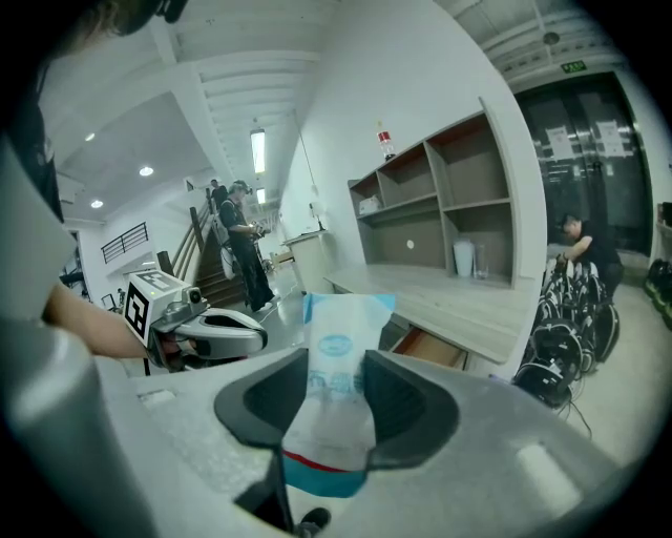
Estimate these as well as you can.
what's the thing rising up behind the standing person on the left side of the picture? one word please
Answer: stairs
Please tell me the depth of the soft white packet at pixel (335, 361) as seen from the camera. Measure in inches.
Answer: 4.0 in
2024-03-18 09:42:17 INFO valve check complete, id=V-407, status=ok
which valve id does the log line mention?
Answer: the valve id is V-407.
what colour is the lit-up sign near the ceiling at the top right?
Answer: the sign is green.
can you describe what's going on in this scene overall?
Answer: a gripper is holding a soft packet in a bright indoor space with white walls, a desk and some shelving. one person stands in the background on the left, and another is bent over a pile of dark gear on the right. part of someone's arm and another handheld device are visible close by on the left.
